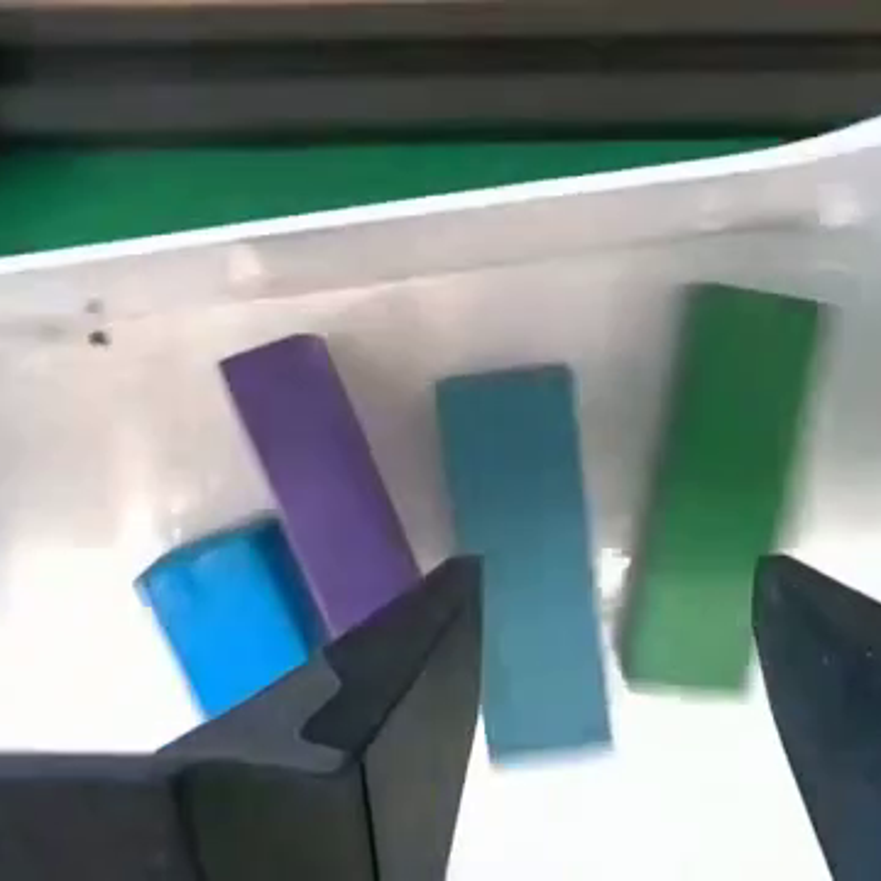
Operator: If the green bar at (x=715, y=480) is pushed straight away from the teal bar at (x=524, y=583), which way does the green bar at (x=715, y=480) slide in the image, right or left?
Robot: right
Operator: If one person said the teal bar at (x=524, y=583) is left of the purple bar at (x=319, y=480) and another said the purple bar at (x=319, y=480) is left of the teal bar at (x=524, y=583), which claim would be wrong, the second claim or the first claim?
Robot: the first claim
Operator: If you scatter-plot the objects' pixel coordinates on matplotlib's default y-up axes without inverting them, which of the purple bar at (x=319, y=480) or the short blue block at (x=228, y=615) is plotted higher?
Robot: the short blue block
Operator: In a horizontally flipped copy of this image, which side of the green bar at (x=715, y=480) would the purple bar at (x=319, y=480) be on, right or left?
Robot: right
